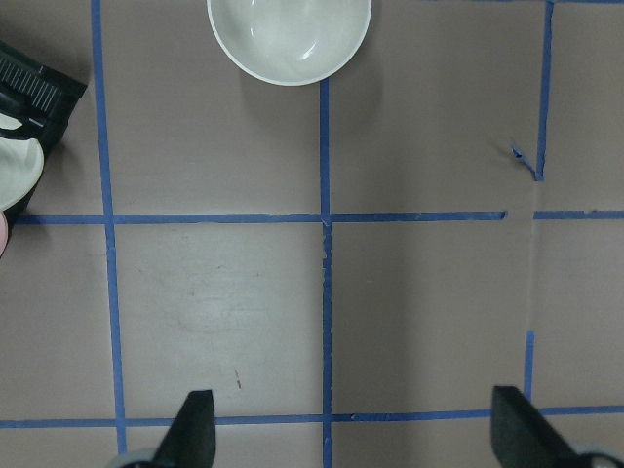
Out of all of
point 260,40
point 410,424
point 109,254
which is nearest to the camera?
point 260,40

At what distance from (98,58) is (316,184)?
0.873 feet

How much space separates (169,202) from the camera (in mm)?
500

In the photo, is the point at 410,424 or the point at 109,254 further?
the point at 410,424

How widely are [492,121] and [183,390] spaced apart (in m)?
0.466

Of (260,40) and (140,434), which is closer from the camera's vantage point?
(260,40)

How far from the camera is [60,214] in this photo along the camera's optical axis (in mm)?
498

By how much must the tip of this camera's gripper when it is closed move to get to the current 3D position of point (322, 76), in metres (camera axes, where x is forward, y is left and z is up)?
(0.268, 0.005, 0.208)

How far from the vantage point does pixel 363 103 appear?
19.40 inches

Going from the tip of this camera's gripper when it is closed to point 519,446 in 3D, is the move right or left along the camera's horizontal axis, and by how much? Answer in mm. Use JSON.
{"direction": "right", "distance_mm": 44}

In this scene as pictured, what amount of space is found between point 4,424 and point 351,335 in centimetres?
41.8

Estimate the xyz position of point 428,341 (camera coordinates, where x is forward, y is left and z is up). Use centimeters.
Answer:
(52.9, -13.3, -12.4)

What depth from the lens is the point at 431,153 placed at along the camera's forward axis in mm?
502

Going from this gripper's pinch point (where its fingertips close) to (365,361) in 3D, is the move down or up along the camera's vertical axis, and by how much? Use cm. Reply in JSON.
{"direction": "down", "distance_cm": 9.0}

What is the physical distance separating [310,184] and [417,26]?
0.204 metres

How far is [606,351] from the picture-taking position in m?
0.537

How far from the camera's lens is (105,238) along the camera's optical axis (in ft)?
1.648

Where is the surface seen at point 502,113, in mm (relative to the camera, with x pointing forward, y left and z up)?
(499, -207, 135)

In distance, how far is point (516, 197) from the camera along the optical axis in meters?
0.510

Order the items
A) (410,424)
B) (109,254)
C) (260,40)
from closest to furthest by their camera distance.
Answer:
(260,40)
(109,254)
(410,424)

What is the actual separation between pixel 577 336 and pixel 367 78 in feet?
1.273

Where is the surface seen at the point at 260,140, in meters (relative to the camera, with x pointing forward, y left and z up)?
(0.494, 0.059, 0.104)

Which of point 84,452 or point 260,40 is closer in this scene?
point 260,40

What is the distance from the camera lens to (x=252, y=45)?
0.466 metres

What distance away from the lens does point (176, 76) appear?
1.585ft

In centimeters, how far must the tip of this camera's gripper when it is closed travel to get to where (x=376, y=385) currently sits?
39.7

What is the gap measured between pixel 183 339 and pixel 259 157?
22.6cm
